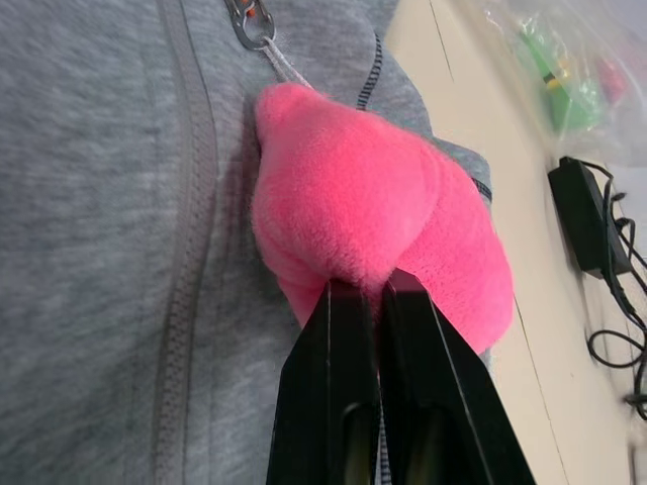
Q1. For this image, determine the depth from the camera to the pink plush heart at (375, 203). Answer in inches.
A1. 3.3

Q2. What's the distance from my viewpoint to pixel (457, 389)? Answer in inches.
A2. 2.4

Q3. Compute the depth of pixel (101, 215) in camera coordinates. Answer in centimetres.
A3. 8.7

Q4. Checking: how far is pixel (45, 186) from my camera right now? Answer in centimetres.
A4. 8.1

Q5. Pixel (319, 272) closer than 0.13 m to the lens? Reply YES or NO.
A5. YES.

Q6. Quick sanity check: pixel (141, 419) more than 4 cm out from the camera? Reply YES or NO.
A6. YES.

